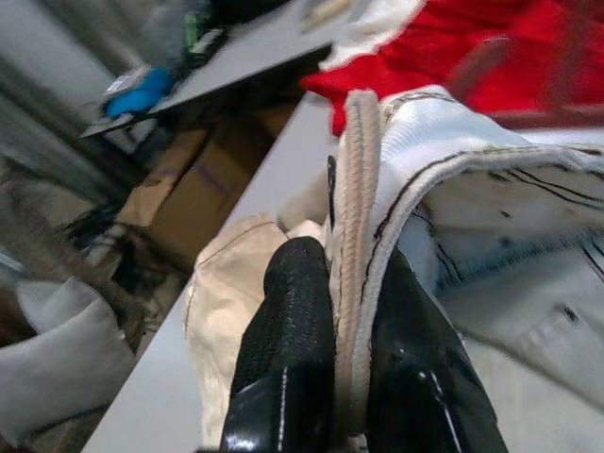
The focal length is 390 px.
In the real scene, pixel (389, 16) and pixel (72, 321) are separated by ninety-seven centimetres, point to point.
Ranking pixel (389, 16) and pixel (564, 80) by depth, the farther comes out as pixel (389, 16).
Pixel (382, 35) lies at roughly fifty-nine centimetres from the camera.
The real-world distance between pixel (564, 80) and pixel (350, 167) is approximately thirty-seven centimetres.
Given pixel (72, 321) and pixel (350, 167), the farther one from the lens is pixel (72, 321).
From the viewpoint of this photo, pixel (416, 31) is forty-nine centimetres away.
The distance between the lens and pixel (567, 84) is thirty-three centimetres.
